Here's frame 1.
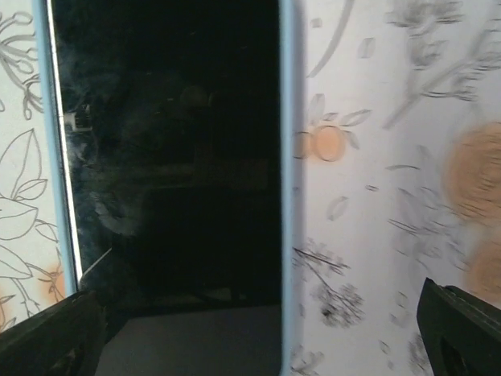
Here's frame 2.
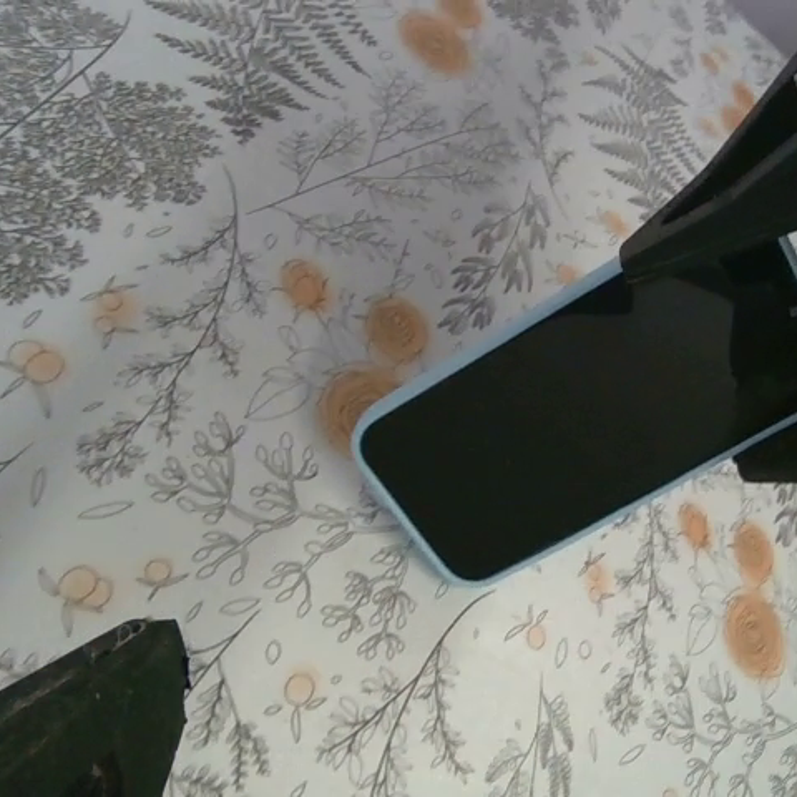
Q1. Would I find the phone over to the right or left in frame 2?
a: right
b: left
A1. a: right

